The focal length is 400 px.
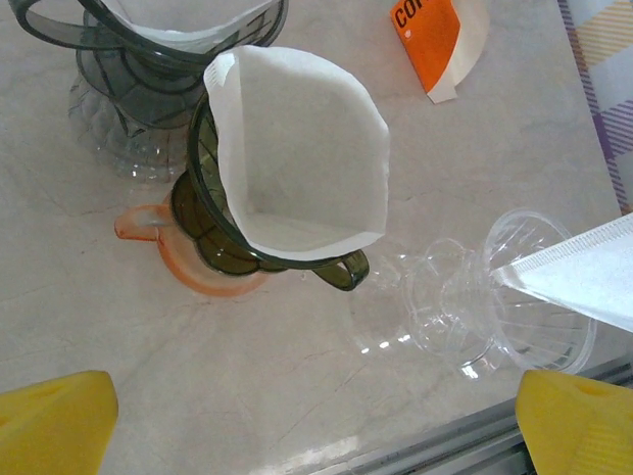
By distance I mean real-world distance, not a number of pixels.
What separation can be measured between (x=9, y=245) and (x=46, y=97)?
117 mm

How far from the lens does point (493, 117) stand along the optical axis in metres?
0.554

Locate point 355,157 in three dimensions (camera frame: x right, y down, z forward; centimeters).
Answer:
(2.1, -4.2, 21.4)

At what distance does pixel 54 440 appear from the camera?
0.072 metres

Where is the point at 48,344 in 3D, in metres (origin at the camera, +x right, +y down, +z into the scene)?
(-0.181, 0.072, 0.265)

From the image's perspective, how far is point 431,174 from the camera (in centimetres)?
47.2

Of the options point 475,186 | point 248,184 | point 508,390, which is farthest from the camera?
point 475,186

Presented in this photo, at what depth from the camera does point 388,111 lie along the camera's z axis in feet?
1.521

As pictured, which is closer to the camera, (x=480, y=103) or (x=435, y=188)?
(x=435, y=188)

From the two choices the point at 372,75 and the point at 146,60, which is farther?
the point at 372,75

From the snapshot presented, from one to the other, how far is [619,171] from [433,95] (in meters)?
0.450

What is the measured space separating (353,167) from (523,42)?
594 mm

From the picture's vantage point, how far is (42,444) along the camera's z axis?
69mm

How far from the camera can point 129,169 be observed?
299mm

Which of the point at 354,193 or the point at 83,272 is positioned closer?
the point at 354,193

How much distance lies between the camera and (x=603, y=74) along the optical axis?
729 mm

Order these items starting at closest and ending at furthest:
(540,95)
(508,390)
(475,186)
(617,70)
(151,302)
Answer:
(151,302), (508,390), (475,186), (540,95), (617,70)

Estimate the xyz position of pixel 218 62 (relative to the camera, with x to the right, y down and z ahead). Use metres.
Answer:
(-0.042, -0.075, 0.171)

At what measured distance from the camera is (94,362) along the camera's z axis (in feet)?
0.902

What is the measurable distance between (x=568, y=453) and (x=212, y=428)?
0.277m

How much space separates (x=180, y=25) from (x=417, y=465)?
395 millimetres

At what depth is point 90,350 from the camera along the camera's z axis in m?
0.275

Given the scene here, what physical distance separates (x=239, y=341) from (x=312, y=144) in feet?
0.587
